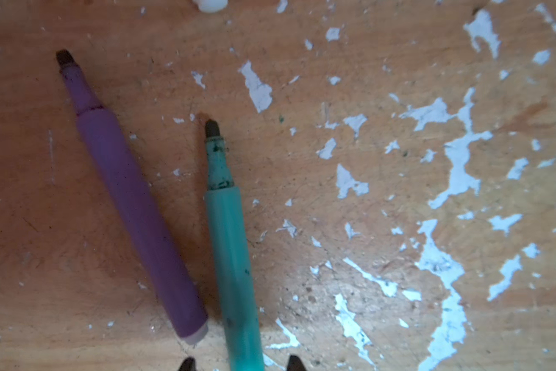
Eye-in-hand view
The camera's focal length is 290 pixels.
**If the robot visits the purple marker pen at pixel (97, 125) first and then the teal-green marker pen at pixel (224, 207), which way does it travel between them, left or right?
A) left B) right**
B

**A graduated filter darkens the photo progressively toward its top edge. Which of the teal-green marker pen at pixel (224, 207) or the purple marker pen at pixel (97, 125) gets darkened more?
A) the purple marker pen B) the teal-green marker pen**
A

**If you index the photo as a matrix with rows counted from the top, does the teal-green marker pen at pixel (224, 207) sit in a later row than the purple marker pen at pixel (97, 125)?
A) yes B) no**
A

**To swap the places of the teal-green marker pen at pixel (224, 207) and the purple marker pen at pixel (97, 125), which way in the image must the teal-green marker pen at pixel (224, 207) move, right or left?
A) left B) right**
A

